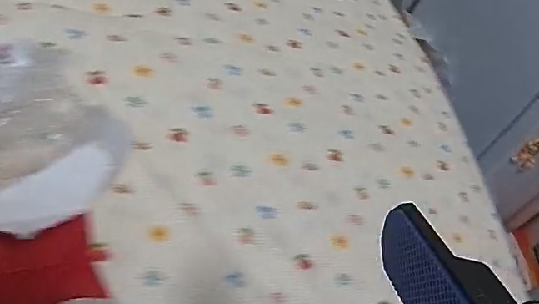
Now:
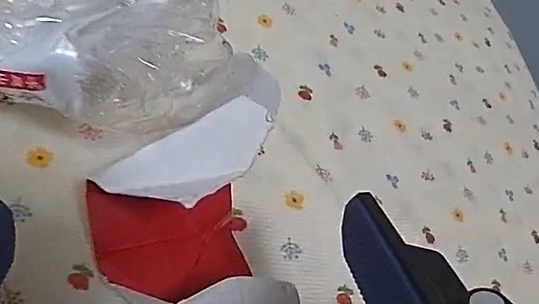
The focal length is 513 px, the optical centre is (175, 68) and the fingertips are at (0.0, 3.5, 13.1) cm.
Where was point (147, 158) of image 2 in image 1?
[4, 199]
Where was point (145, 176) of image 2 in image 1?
[2, 215]
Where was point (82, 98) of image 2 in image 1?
out of view
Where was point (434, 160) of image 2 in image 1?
[317, 190]
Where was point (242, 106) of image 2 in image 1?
[87, 153]
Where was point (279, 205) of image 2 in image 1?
[143, 238]
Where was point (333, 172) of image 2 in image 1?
[202, 206]
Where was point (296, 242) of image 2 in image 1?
[157, 270]
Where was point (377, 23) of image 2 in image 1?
[266, 62]
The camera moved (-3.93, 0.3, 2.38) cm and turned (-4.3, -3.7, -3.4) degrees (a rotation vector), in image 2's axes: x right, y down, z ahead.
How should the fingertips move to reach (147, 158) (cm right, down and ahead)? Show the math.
Match in image 1: (4, 199)
Lens distortion: too large to triangulate
Depth by eye ≈ 13.8 cm
Right of the camera = (x - centre x) * depth / focal length = (147 - 175) * 13.8 / 513 = -0.8 cm
Down from the camera = (y - centre y) * depth / focal length = (158 - 68) * 13.8 / 513 = 2.4 cm
From the fingertips = (right, down, depth) - fingertips = (-0.8, 2.4, 13.8) - (0.0, 3.5, 13.1) = (-0.8, -1.1, 0.7) cm
Is that point where the fingertips would close? maybe
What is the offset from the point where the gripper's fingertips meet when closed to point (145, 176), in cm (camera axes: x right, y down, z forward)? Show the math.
Match in image 1: (2, 215)
Lens distortion: too large to triangulate
Depth by eye ≈ 13.6 cm
Right of the camera = (x - centre x) * depth / focal length = (145 - 175) * 13.6 / 513 = -0.8 cm
Down from the camera = (y - centre y) * depth / focal length = (176 - 68) * 13.6 / 513 = 2.9 cm
From the fingertips = (right, down, depth) - fingertips = (-0.8, 2.9, 13.6) - (0.0, 3.5, 13.1) = (-0.8, -0.6, 0.5) cm
Is that point where the fingertips would close? maybe
